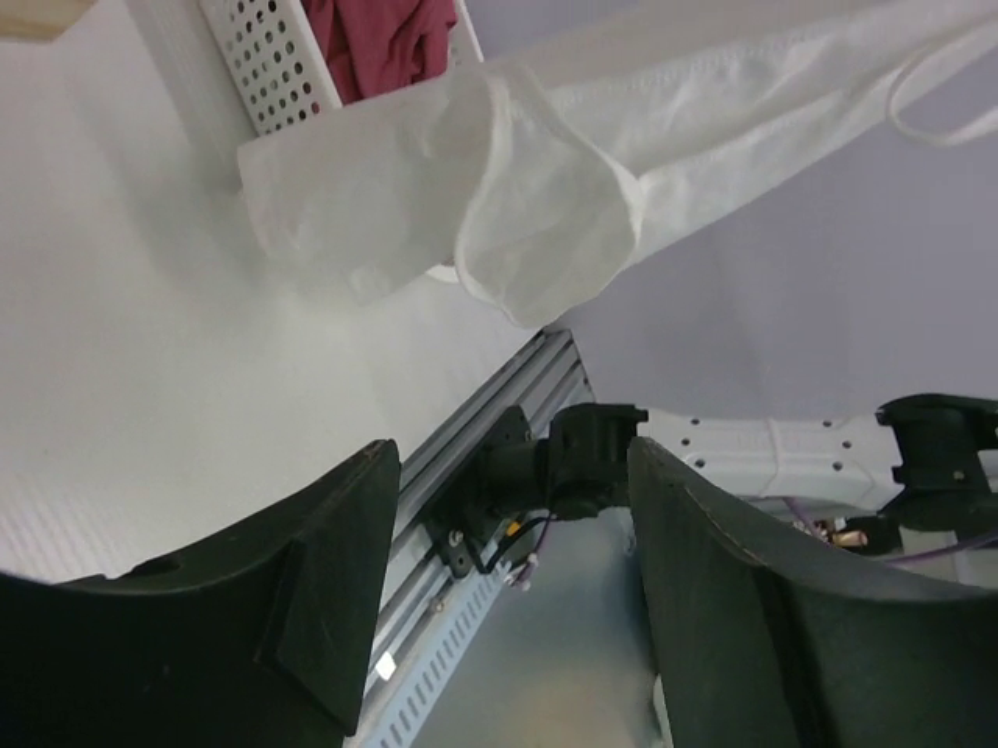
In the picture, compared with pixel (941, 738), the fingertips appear higher.
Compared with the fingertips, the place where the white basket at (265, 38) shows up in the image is higher.
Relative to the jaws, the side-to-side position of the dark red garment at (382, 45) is 9.4 cm left.
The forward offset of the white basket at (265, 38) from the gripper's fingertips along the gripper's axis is 29.7 cm.
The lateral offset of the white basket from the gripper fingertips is 14.6 cm left.
